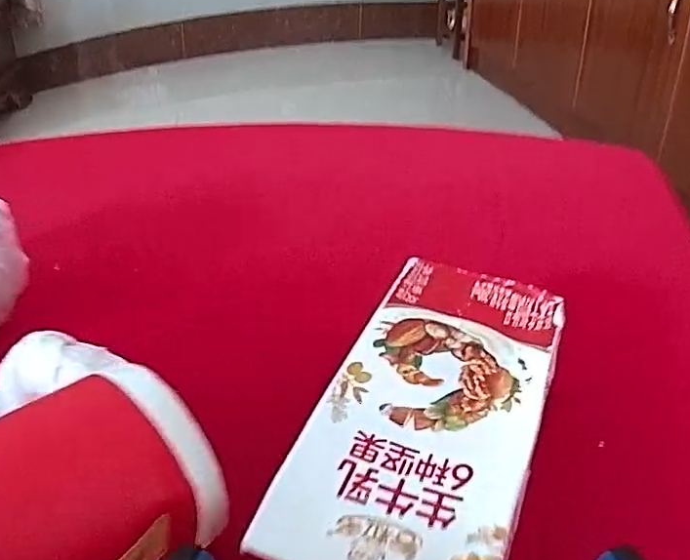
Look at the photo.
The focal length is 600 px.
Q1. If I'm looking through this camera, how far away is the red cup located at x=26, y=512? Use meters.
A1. 0.093m

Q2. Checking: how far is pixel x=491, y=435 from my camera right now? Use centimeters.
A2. 12.9cm

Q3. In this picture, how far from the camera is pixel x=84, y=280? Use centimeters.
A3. 25.5cm

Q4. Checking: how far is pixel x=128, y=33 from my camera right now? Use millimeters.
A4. 2317mm

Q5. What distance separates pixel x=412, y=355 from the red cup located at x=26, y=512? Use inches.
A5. 3.9in

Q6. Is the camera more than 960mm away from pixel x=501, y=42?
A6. yes

